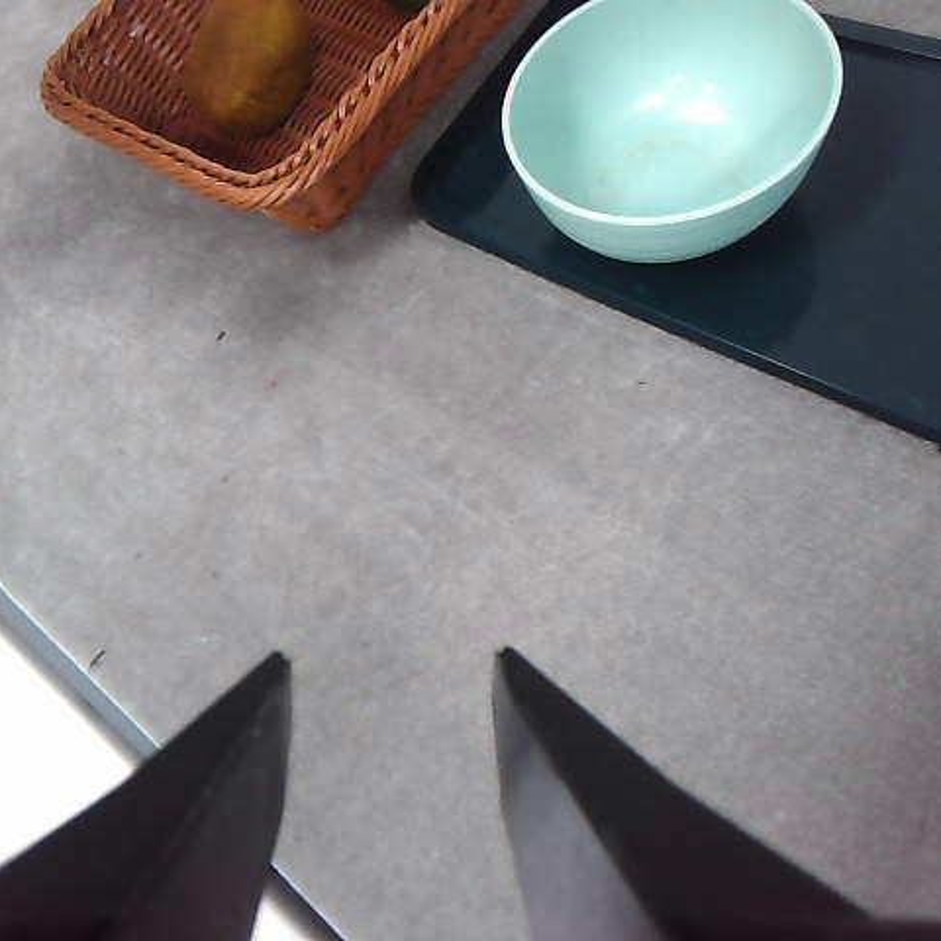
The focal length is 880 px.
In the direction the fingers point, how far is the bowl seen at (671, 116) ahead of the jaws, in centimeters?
About 31.4 cm
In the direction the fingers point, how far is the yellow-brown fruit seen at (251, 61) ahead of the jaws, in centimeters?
About 37.2 cm
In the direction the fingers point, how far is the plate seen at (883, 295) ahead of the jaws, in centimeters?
About 22.6 cm
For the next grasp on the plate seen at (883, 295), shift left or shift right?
Right
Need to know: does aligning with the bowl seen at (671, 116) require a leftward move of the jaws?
No
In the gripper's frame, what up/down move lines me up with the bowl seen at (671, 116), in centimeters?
Up by 7.5 cm
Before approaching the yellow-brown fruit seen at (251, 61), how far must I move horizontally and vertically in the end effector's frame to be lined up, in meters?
Left by 0.067 m; up by 0.100 m
